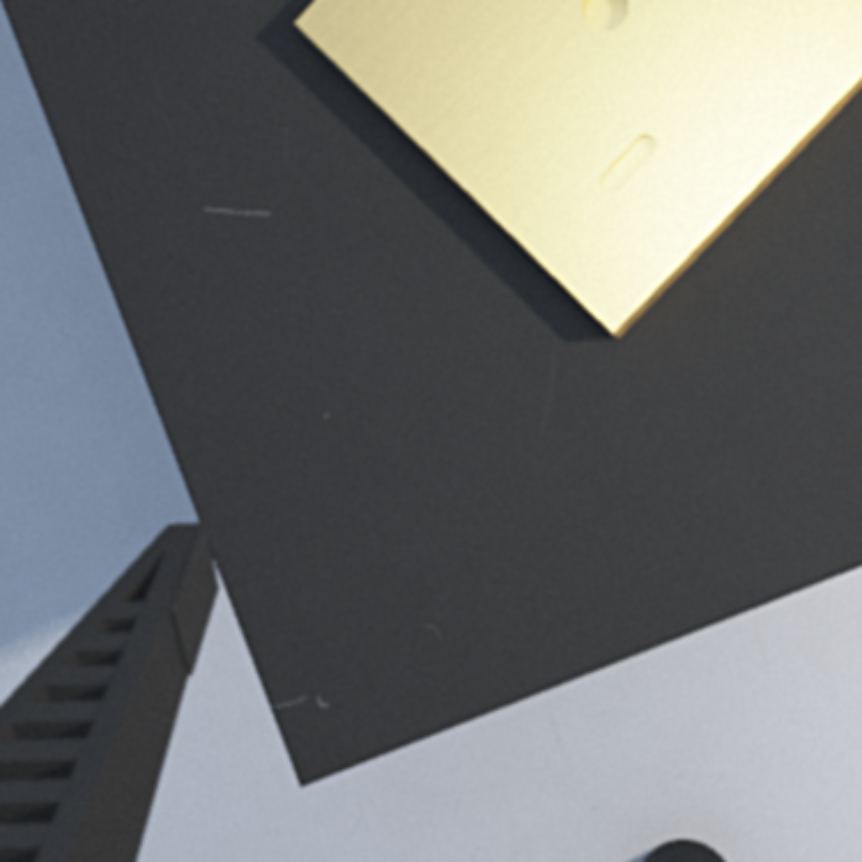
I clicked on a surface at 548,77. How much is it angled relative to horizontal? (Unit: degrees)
0

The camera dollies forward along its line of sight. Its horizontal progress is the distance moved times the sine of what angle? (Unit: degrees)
15

